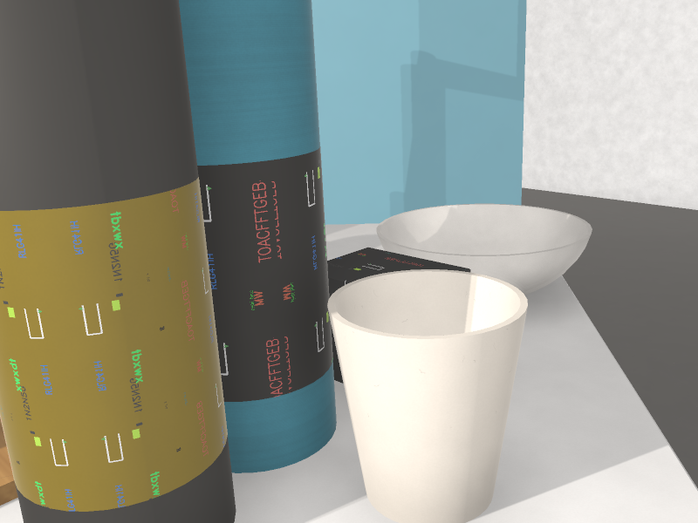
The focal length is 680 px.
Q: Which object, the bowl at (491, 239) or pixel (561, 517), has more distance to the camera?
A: the bowl at (491, 239)
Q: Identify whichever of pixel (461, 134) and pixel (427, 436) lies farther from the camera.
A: pixel (461, 134)
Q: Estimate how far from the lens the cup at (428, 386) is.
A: 26.6 cm
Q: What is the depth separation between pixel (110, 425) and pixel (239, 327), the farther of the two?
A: 7.3 cm
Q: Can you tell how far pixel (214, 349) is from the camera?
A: 28.2 cm
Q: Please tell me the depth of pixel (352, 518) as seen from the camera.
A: 30.6 cm
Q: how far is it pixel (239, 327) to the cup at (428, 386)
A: 10.0 cm
